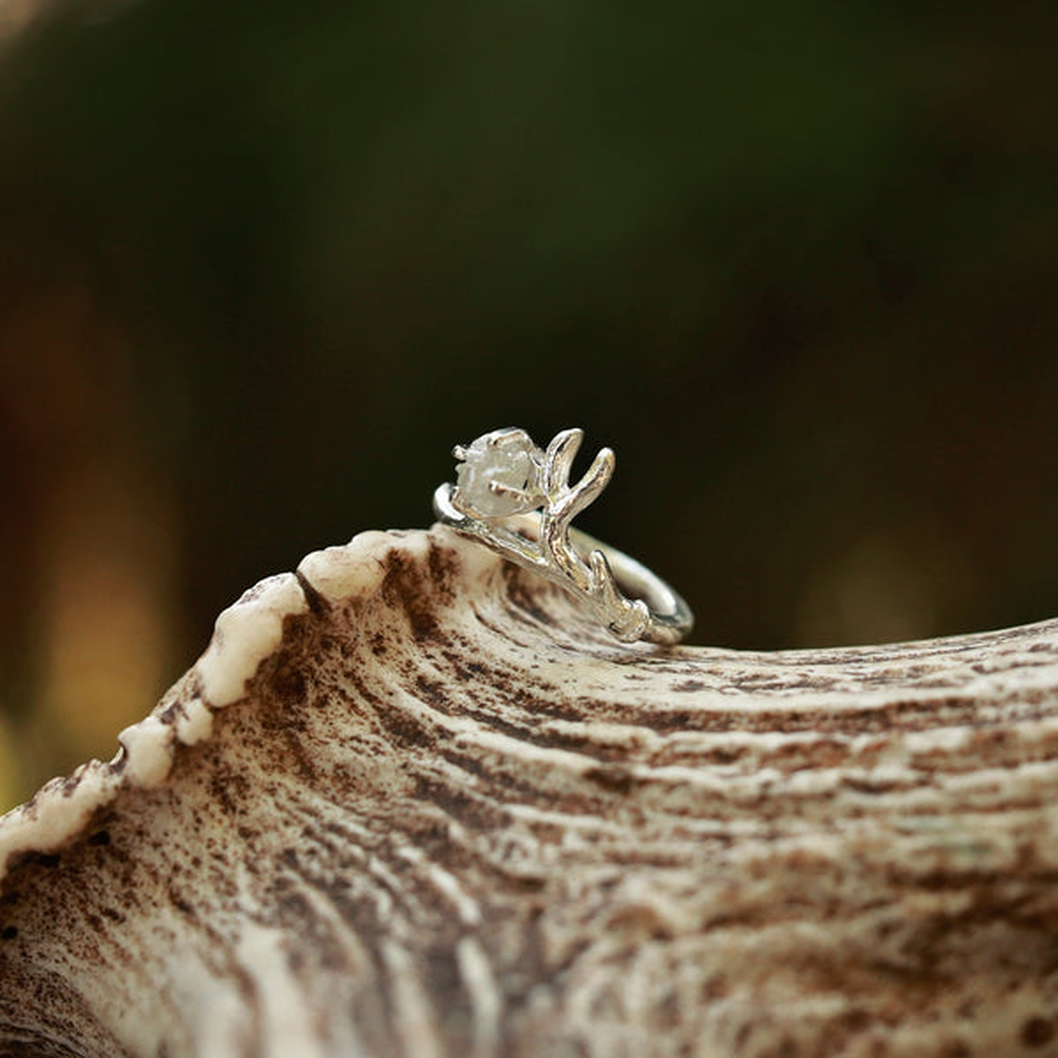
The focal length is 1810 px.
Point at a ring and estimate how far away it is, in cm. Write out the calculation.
Location: (545, 536)
Edges: (457, 445), (681, 637)
Size in the image = sqrt((681 - 457)^2 + (637 - 445)^2) = 295 px
True size: about 2.2 cm
Distance from the camera = focal length * true size / size in the image = 1810 * 2.2 / 295 = 13.5 cm
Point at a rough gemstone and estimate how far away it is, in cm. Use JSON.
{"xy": [503, 471], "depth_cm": 13.3}
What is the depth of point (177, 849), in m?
0.112
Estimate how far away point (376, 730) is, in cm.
11.8
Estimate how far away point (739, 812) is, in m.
0.108
